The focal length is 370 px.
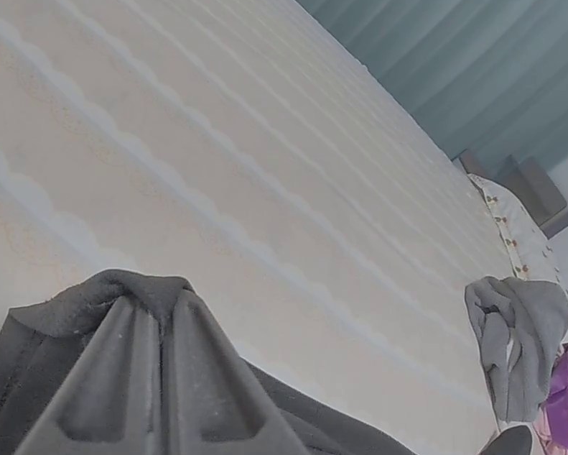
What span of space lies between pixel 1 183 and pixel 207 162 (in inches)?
5.97

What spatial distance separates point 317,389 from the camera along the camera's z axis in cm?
24.9

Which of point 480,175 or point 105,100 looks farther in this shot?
point 480,175

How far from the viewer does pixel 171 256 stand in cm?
20.5

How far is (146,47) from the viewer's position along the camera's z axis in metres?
0.279

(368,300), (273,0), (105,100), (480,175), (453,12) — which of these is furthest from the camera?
(480,175)

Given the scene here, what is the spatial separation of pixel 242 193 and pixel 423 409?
0.827 feet

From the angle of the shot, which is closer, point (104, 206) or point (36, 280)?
point (36, 280)

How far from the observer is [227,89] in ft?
1.143

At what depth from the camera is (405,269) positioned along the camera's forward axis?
456mm

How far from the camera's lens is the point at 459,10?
1.238 meters

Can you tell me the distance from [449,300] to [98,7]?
0.544 meters

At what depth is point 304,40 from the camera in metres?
0.717

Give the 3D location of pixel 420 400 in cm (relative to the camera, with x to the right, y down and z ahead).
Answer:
(12.5, 15.5, 34.3)

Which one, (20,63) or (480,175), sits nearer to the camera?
(20,63)

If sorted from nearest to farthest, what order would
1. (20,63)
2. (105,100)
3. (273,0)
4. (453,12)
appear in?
(20,63)
(105,100)
(273,0)
(453,12)

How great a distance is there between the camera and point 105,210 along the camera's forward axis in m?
0.182

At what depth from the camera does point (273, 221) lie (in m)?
0.299

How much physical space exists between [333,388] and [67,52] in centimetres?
29.1

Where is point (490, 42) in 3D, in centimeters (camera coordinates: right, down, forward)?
(84.2, -63.4, 131.5)

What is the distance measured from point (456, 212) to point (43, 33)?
2.863 feet

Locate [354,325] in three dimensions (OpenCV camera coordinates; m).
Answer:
(0.057, 0.078, 0.315)

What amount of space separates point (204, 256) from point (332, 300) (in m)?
0.125
